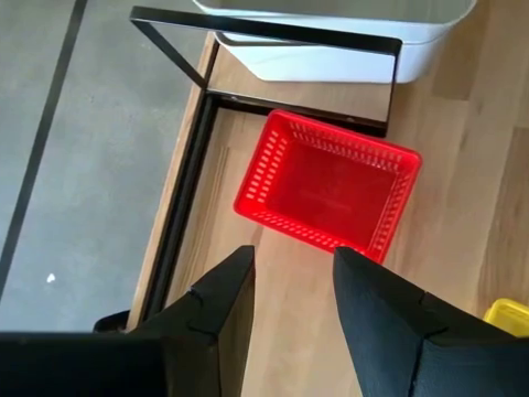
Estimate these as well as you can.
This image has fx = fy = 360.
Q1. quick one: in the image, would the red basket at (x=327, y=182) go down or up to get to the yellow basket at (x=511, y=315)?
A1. Down.

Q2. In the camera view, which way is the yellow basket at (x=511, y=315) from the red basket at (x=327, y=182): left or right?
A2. Right.

